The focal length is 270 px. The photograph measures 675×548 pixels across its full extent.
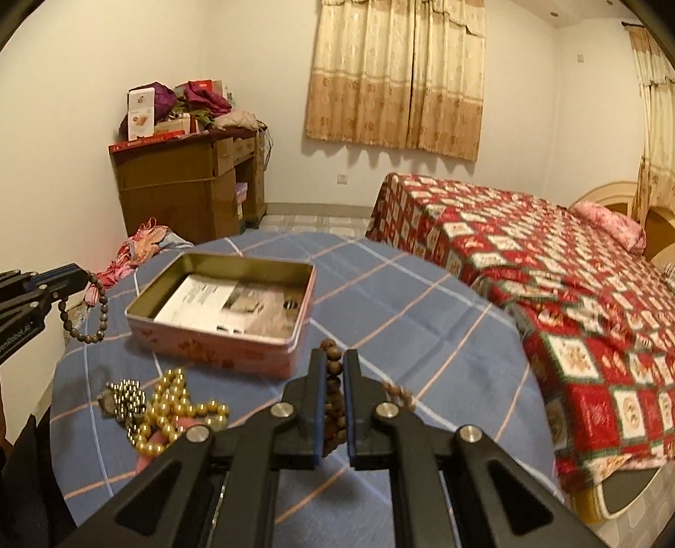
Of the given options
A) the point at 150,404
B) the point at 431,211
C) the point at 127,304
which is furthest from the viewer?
the point at 431,211

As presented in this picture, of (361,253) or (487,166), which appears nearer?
(361,253)

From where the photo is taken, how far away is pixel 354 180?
90.90 inches

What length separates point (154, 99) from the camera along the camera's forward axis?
0.93m

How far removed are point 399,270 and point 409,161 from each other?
2.11 meters

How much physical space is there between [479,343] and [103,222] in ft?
5.00

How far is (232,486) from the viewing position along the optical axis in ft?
0.13

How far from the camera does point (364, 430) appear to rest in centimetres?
6.5

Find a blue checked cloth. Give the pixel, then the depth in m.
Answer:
(405, 306), 0.361 m

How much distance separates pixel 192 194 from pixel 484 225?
3.967 ft

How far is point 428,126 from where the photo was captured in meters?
1.94

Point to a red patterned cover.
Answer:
(560, 274)

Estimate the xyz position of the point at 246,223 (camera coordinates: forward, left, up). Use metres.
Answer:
(2.076, 0.728, 0.408)

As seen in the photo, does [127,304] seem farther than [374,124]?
No

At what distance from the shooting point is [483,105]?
187.4 centimetres

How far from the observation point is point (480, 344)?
0.29 m

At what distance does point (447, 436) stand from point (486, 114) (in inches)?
108.45

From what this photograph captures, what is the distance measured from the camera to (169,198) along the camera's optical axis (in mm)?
1115

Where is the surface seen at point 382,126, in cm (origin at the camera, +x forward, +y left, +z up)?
(197.6, -37.2, 121.2)

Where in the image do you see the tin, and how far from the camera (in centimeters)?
[214, 350], 23.6 centimeters
